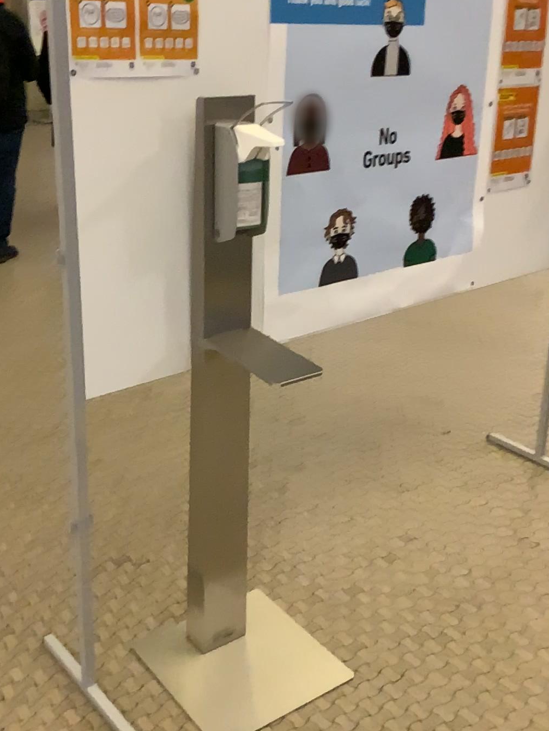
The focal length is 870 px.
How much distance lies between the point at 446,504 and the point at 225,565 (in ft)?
3.29

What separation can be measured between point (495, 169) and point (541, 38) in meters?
0.41

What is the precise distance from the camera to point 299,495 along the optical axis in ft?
9.55

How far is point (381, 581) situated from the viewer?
2.49m

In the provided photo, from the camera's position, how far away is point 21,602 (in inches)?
91.6

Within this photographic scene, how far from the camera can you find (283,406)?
3.52 meters

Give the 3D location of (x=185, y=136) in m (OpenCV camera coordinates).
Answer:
(-0.18, -0.47, 1.76)

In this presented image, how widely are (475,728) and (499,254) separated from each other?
135 cm

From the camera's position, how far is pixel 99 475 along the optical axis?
9.78 feet

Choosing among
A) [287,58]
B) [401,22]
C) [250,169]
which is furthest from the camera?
[401,22]

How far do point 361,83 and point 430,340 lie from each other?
2318mm

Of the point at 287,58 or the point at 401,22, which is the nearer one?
the point at 287,58

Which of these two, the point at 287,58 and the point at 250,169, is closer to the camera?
the point at 250,169

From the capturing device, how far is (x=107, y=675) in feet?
6.91

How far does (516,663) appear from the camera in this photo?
2204mm

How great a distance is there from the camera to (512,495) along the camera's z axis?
2939 mm

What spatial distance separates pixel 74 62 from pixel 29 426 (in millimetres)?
2004

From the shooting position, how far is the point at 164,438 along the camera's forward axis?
326 centimetres

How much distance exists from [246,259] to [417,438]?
1.57 meters

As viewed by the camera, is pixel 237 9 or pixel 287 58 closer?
pixel 237 9

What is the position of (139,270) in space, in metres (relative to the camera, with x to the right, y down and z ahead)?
(-0.28, -0.20, 1.79)

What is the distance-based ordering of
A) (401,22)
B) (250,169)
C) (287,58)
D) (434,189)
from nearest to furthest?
(250,169) < (287,58) < (401,22) < (434,189)

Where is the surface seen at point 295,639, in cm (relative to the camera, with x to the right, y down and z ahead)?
(5, 69, 225)
